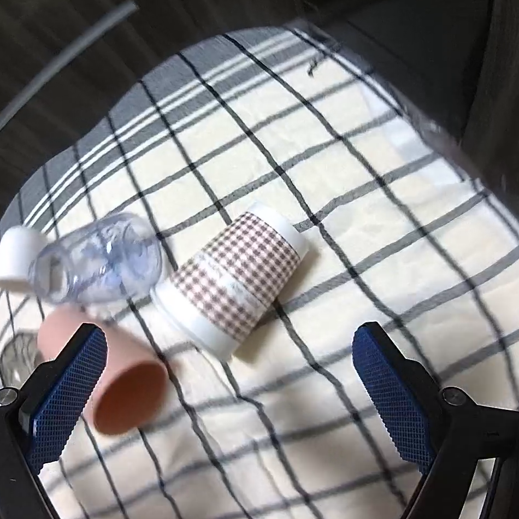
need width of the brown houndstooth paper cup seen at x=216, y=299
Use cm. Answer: 5.7 cm wide.
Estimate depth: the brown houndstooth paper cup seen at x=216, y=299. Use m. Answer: Depth: 0.198 m.
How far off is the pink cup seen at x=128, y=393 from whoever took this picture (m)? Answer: I'd estimate 0.247 m.
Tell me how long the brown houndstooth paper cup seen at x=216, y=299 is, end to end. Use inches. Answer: It measures roughly 3.7 in.
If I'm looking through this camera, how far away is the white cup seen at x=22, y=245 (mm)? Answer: Depth: 311 mm.
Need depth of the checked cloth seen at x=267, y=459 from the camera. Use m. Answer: Estimated at 0.203 m.
